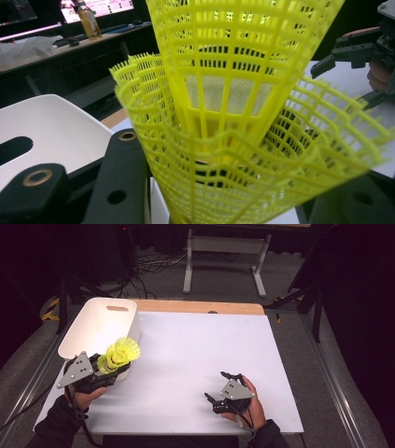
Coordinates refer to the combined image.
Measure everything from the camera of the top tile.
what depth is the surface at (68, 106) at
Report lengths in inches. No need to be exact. Approximately 9 in
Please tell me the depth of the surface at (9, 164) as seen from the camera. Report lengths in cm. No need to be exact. Approximately 25 cm
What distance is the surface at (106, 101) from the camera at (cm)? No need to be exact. Approximately 214 cm
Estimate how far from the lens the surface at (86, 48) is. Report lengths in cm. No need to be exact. Approximately 113 cm
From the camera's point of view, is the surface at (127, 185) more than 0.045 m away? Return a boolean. True
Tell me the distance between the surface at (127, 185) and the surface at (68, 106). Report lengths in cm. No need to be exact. Approximately 20 cm
